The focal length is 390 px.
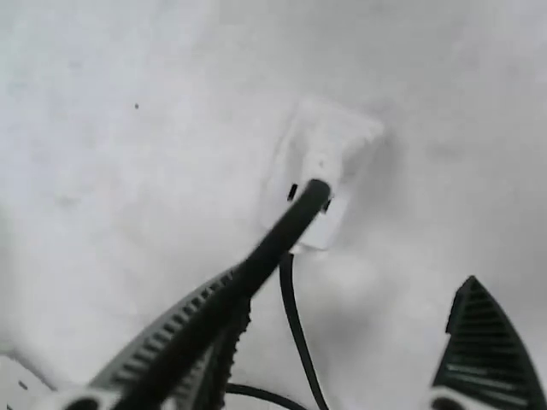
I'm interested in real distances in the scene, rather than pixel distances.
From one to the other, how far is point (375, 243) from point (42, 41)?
0.15 metres

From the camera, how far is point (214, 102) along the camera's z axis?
0.15 metres

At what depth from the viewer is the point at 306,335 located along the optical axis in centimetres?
18.0

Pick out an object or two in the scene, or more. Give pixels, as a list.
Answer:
- black cord (295, 328)

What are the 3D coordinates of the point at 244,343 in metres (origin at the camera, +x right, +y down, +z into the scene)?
(-0.014, 0.066, 0.186)

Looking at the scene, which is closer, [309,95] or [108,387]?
[108,387]

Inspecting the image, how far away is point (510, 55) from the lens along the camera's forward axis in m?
0.13

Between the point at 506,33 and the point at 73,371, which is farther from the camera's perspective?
the point at 73,371

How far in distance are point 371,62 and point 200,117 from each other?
0.07 meters

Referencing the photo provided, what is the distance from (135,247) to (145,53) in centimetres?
8.3

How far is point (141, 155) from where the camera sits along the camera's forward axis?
0.16 metres

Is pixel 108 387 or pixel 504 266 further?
pixel 504 266

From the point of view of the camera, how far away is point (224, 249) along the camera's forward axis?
6.69 inches

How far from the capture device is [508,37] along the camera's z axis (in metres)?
0.13

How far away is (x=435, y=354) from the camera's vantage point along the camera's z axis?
0.572ft

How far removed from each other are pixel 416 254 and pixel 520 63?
0.257 feet

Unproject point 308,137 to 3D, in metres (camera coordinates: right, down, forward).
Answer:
(0.013, -0.026, 0.145)

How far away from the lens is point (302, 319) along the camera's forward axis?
0.18 m
